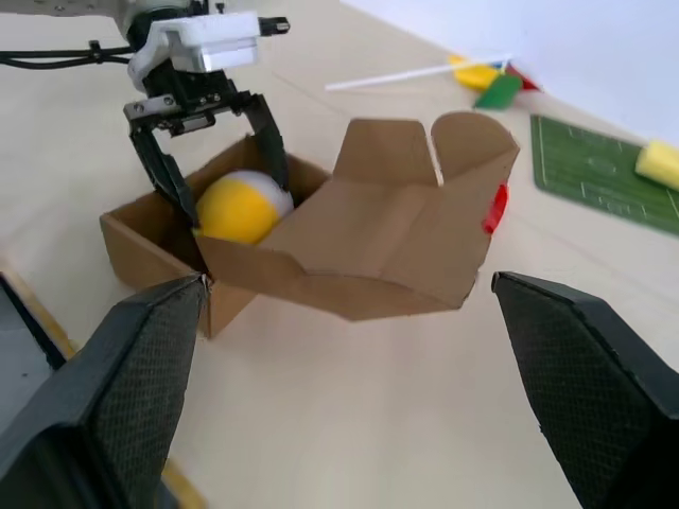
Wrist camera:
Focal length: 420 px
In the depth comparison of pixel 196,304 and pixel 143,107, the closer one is pixel 196,304.
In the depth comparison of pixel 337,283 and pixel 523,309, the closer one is pixel 523,309.
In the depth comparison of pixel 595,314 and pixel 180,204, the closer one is pixel 595,314.
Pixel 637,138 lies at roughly 59 cm from the camera.
